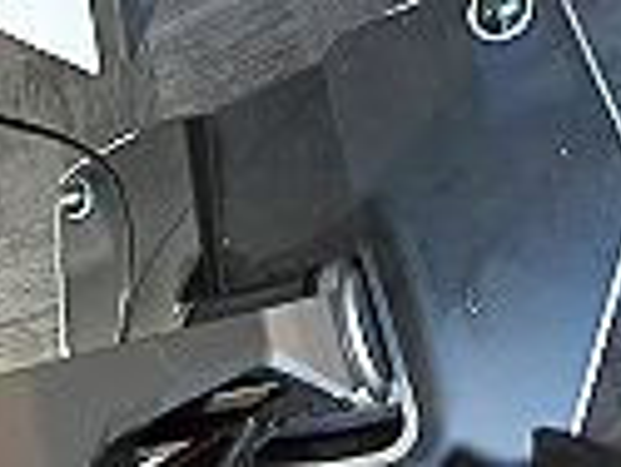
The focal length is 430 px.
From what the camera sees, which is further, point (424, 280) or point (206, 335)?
point (424, 280)

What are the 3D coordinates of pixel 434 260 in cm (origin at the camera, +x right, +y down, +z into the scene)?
(11.5, 2.5, 39.6)

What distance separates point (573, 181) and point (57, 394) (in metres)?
0.388

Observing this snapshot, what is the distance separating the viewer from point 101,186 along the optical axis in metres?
0.577

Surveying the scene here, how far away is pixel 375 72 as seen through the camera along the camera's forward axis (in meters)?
0.451

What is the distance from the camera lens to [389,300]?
15.98 inches

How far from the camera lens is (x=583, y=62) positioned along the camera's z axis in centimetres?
37.0

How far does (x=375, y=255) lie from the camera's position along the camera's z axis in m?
0.418

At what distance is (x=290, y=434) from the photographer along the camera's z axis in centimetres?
45.1

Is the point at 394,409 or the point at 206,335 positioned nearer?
the point at 206,335

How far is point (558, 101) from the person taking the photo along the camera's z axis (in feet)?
1.228

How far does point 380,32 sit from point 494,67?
0.413 ft

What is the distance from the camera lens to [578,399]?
1.100 ft

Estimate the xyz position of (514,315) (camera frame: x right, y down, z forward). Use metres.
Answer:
(0.174, 0.070, 0.364)

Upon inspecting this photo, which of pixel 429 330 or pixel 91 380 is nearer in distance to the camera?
pixel 91 380

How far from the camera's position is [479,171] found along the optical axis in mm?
393

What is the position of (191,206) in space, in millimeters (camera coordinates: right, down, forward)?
(-141, -32, 519)

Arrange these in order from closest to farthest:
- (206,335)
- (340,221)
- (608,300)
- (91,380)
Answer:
1. (91,380)
2. (206,335)
3. (608,300)
4. (340,221)

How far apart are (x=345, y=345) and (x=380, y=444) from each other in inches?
5.00

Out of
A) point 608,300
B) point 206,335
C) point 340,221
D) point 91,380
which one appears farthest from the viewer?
point 340,221

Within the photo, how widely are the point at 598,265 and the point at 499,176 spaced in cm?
10.9

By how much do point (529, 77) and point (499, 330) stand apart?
22.9 cm

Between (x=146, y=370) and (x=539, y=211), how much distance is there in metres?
0.333
